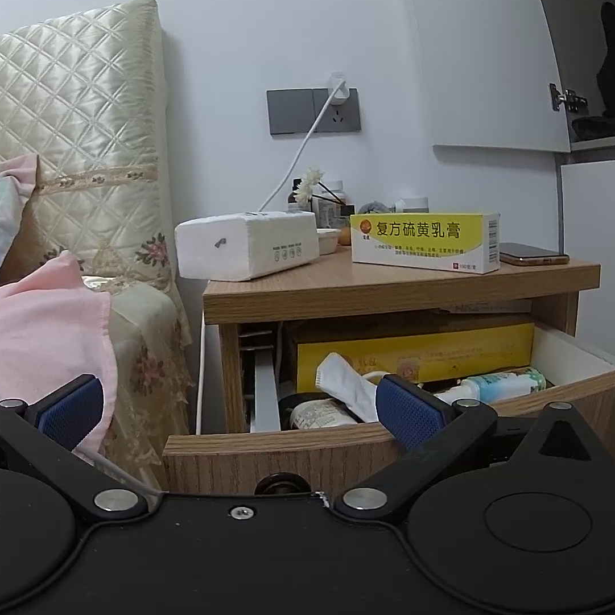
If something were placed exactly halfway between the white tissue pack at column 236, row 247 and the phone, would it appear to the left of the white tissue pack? No
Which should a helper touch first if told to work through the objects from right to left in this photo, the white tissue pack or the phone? The phone
